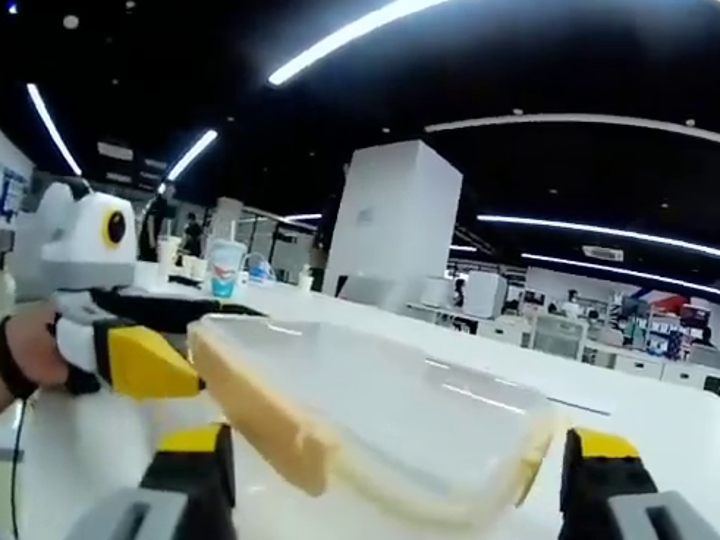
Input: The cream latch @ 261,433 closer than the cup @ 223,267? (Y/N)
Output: Y.
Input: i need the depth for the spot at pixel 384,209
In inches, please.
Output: 136.5
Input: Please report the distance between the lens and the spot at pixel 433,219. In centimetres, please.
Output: 360.5
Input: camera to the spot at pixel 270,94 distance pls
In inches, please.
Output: 123.5
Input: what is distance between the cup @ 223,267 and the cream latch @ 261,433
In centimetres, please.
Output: 82.0
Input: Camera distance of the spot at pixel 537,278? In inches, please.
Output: 203.4
